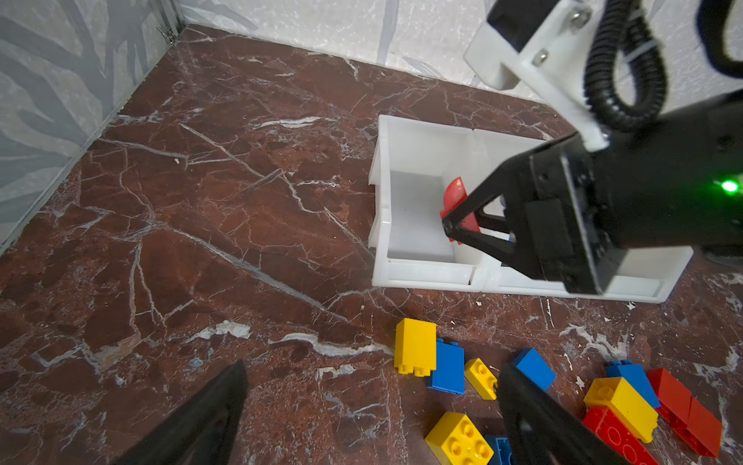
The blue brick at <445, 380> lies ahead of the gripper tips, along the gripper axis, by 3.8 inches.
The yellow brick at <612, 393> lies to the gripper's right.
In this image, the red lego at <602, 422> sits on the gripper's right.
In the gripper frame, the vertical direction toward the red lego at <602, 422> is down.
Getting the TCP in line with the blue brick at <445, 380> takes 2.8 inches to the right and 5.5 inches down.
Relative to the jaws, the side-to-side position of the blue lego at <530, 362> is 6.5 inches to the right.
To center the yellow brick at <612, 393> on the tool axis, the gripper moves 9.4 inches to the right and 6.2 inches down.
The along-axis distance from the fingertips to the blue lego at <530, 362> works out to 4.7 inches.
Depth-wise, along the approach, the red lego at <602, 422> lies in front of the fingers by 3.2 inches.
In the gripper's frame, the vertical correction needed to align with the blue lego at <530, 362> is 5.7 inches down.
